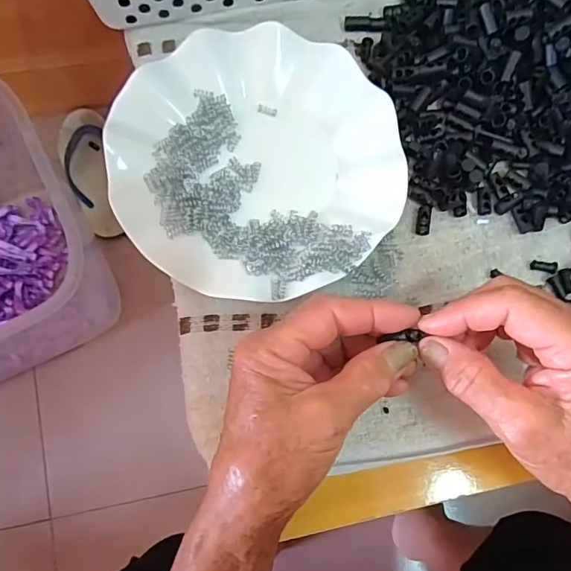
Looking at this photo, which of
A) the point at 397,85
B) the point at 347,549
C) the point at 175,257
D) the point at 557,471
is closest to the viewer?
the point at 557,471

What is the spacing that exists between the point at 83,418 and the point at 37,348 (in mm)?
132

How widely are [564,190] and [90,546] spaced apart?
2.570ft

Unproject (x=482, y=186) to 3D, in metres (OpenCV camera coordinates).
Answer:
(0.136, -0.067, 0.330)

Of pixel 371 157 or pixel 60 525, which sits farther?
pixel 60 525

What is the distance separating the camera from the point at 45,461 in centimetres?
74.7

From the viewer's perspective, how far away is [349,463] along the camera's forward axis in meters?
0.284

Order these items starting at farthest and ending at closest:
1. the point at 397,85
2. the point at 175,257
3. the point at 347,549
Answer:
the point at 347,549 > the point at 397,85 > the point at 175,257

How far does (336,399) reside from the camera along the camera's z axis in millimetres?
218

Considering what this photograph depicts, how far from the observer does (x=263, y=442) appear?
0.209 metres

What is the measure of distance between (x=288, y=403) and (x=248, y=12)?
0.290 m

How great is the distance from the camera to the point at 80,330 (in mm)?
795

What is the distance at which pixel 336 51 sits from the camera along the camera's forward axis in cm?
33.6

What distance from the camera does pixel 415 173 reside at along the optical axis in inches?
13.08

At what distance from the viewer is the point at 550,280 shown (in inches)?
12.28

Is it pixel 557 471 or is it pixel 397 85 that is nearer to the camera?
pixel 557 471

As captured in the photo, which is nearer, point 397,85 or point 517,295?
point 517,295

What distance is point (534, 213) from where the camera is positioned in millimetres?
316

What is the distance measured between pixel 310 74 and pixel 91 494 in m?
0.703

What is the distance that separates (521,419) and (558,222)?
6.99 inches

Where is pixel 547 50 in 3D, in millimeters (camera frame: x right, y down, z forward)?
(172, -152, 318)

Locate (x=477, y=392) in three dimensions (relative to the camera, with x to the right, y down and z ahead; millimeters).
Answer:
(93, 52, 220)

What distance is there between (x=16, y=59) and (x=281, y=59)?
59.1 centimetres
